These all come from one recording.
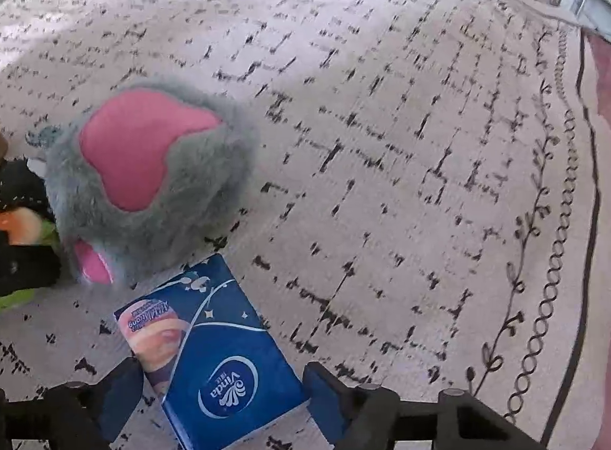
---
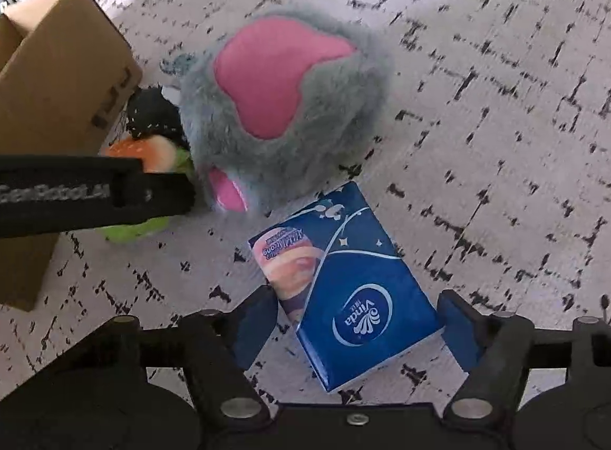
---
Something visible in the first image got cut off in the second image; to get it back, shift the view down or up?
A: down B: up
B

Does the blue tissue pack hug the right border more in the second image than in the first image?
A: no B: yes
B

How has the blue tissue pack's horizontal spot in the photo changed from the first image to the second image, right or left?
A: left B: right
B

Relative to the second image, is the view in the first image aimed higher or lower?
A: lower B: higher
B

